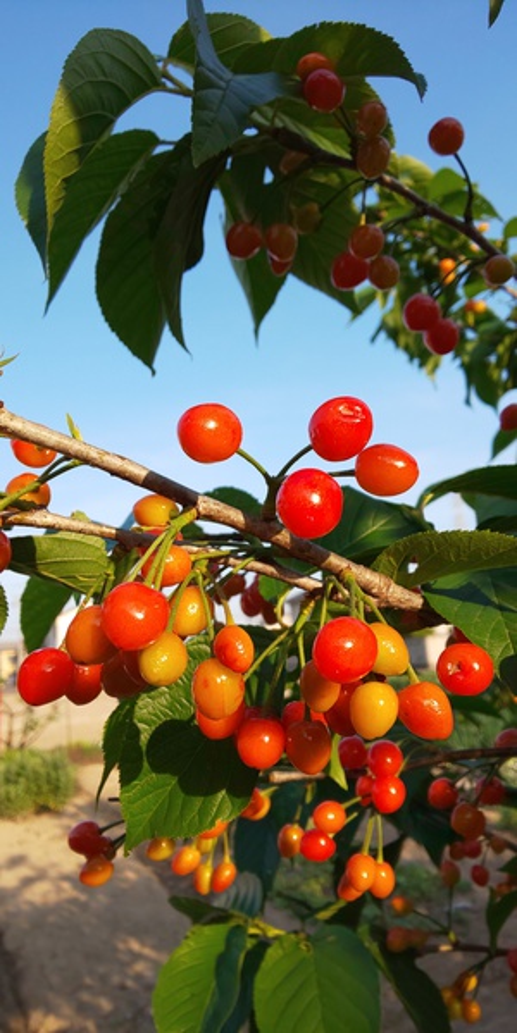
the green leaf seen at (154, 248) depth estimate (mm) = 447
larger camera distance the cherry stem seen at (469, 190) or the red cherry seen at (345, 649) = cherry stem
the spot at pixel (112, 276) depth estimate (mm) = 470
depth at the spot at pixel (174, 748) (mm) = 336
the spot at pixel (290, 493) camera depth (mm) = 294
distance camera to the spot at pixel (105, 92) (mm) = 413
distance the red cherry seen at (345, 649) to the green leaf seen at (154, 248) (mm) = 212
